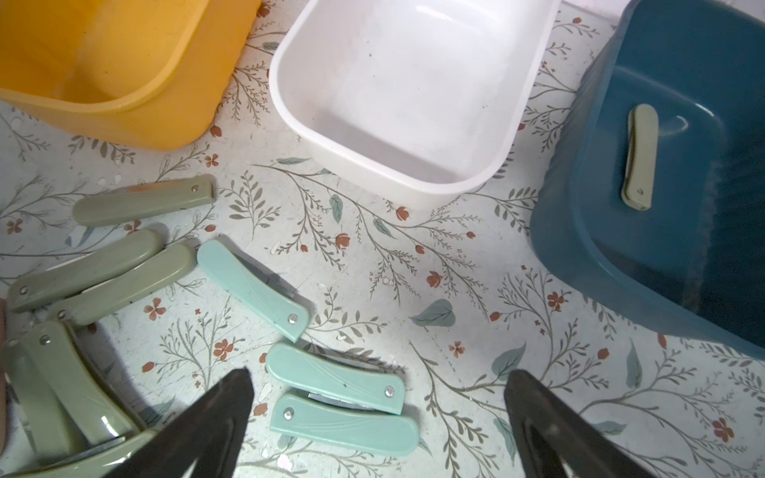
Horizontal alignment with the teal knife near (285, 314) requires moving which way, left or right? Left
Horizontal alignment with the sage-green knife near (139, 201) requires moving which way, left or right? Left
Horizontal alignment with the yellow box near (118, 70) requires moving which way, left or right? Left
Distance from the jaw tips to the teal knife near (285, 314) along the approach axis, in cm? 8.5 cm
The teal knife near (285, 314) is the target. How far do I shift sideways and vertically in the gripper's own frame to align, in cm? Left: 6.8 cm and down: 4.6 cm
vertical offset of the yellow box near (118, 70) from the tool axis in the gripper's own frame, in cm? Up: 10.4 cm
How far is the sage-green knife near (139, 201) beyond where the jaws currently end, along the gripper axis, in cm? 13.1 cm
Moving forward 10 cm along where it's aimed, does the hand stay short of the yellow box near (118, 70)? Yep
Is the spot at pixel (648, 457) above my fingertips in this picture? Nope
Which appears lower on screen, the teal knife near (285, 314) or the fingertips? The fingertips
